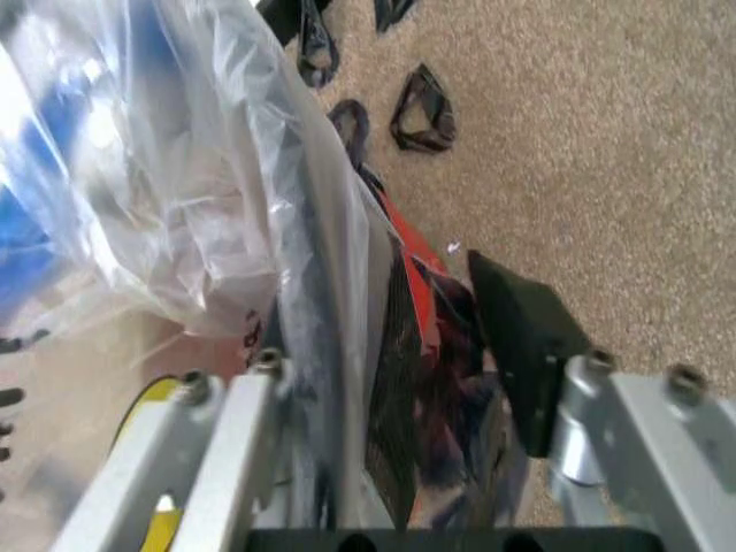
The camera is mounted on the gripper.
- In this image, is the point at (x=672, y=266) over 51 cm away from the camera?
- no
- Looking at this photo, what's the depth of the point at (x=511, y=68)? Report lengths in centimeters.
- 30.9 cm
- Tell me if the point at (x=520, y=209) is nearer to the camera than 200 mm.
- no
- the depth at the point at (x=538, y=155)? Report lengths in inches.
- 11.6 in
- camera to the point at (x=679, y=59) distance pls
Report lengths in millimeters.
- 254 mm
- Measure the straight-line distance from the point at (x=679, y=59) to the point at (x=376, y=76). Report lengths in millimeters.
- 239 mm
